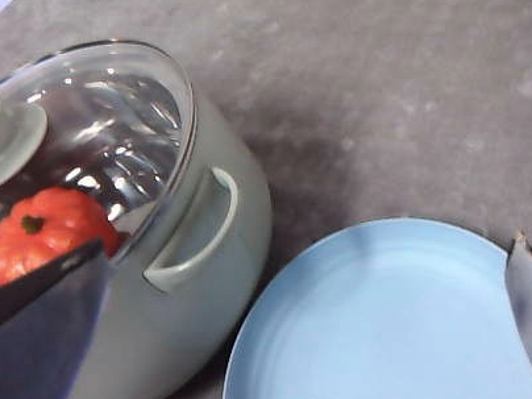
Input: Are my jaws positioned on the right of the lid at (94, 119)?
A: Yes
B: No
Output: A
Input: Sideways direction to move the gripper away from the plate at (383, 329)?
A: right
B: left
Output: B
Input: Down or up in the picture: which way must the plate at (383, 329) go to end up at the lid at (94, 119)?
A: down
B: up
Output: B
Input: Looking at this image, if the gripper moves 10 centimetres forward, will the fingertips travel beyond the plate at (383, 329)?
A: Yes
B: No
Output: B
